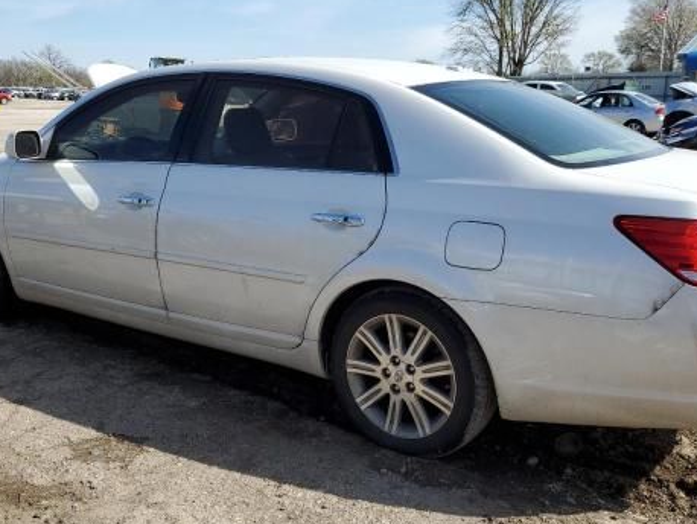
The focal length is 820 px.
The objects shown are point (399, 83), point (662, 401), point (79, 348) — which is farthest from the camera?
point (79, 348)

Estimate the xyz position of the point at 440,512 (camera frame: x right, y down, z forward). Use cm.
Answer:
(34, 91, 298)

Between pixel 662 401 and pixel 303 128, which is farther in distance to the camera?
pixel 303 128

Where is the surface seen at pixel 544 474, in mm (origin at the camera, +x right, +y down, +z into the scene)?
(788, 855, 3290)

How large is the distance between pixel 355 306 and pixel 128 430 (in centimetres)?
119

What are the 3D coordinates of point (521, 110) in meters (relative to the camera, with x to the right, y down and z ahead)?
(0.75, -0.66, 3.59)

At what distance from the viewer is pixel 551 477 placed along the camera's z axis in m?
3.27

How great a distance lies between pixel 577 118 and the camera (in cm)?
385

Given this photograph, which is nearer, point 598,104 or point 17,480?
point 17,480

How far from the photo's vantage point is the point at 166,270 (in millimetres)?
3956

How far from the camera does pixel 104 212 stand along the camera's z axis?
4.19 metres

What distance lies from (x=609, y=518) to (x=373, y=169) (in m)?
1.61

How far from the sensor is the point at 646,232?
2.77 metres

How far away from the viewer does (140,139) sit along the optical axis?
4215 millimetres

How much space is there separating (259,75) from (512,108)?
3.92ft

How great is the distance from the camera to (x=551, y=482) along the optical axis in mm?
3229

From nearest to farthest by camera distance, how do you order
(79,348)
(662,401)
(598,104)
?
(662,401) → (79,348) → (598,104)

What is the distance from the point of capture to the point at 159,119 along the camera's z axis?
4.17 metres

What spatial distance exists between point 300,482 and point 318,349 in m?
0.60

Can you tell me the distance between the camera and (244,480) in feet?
10.6

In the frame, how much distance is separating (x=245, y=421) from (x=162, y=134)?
4.86 feet

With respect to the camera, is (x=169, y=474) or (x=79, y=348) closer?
(x=169, y=474)

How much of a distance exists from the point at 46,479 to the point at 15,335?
6.23ft
